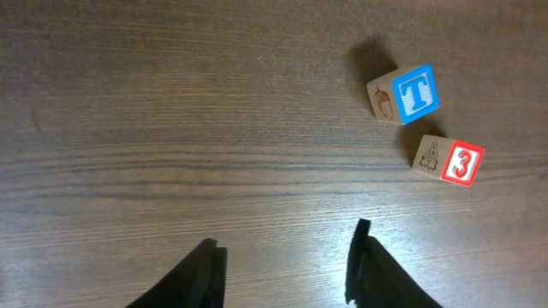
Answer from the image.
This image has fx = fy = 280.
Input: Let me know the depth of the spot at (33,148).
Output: 0.162 m
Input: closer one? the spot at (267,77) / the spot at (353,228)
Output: The spot at (267,77)
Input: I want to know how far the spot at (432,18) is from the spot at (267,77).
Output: 0.134 m
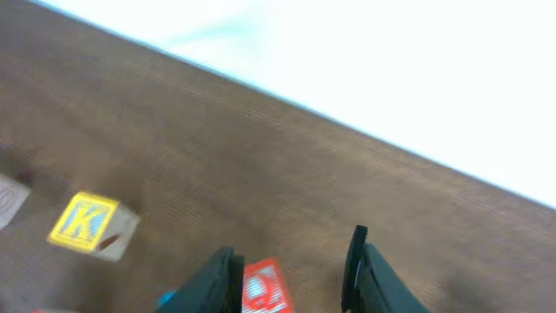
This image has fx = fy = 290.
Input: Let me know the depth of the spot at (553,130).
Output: 0.214 m
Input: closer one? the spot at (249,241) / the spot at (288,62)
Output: The spot at (249,241)
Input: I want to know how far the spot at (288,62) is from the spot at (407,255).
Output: 0.184 m
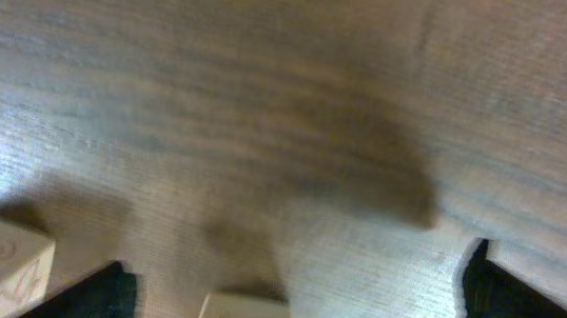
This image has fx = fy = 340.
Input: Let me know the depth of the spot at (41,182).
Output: 0.109 m
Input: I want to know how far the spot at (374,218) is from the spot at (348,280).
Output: 0.024 m
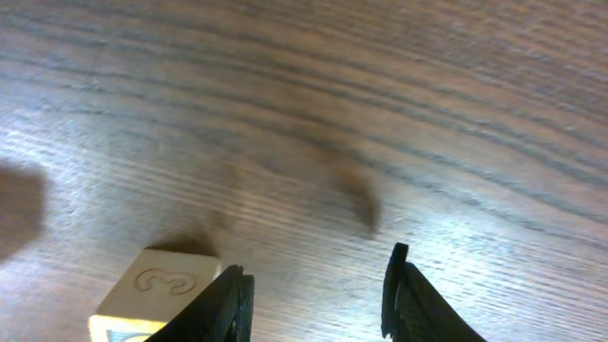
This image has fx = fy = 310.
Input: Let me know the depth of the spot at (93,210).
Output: 0.104 m
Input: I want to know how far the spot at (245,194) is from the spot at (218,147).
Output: 0.018 m
